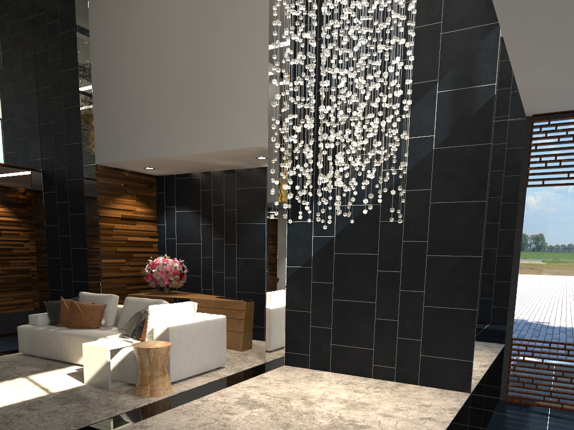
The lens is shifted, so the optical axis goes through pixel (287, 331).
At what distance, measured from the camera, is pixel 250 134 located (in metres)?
6.18

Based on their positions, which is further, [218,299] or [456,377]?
[218,299]

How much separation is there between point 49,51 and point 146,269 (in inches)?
151

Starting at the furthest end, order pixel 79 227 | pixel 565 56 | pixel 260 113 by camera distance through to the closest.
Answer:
1. pixel 79 227
2. pixel 260 113
3. pixel 565 56

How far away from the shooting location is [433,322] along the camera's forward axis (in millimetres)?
5341

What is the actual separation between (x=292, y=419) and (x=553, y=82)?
340 centimetres

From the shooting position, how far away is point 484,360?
5.13 metres

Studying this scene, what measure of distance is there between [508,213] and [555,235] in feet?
1.61

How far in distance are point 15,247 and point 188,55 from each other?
22.5ft

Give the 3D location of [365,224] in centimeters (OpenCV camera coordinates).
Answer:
(90, -123, 558)

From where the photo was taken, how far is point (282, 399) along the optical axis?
4904 mm

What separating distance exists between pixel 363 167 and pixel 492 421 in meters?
2.80

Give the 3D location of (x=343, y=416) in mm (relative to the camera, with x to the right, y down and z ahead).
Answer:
(515, 786, 4421)

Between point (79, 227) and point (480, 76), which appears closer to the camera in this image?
point (480, 76)

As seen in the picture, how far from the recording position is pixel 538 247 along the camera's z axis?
4.73m

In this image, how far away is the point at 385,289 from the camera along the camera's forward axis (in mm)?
5565

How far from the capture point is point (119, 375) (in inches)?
210

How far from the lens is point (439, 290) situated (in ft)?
17.3

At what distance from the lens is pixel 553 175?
15.1 feet

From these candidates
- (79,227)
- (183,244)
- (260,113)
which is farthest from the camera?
(183,244)

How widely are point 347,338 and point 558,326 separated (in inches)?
88.0

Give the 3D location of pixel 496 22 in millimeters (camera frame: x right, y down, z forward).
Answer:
(2022, -2980, 4667)

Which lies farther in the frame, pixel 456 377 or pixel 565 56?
pixel 456 377
